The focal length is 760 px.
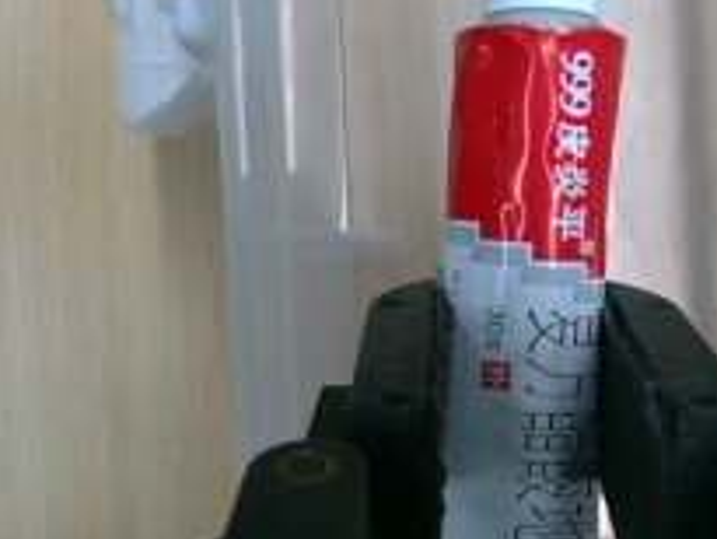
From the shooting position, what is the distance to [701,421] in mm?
70

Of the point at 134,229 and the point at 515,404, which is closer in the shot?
the point at 515,404

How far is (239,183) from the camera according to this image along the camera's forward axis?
4.78 inches

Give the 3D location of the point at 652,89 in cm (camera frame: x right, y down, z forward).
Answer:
(8.2, -5.0, 20.4)

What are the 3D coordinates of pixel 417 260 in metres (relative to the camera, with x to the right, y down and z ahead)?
(0.017, -0.002, 0.210)

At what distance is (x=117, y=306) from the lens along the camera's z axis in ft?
0.716

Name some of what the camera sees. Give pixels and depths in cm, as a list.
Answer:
- tube [526, 229]: 9.2 cm

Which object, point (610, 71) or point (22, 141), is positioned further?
point (22, 141)

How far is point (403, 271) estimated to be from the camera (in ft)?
0.690

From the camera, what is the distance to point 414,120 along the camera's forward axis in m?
0.211

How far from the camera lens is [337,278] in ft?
0.696

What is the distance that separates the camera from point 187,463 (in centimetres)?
21.6

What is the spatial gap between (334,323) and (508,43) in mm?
130

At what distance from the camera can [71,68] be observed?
0.724 feet

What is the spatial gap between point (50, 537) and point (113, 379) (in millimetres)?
47

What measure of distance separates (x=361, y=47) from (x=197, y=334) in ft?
0.299

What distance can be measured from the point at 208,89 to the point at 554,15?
0.240 ft
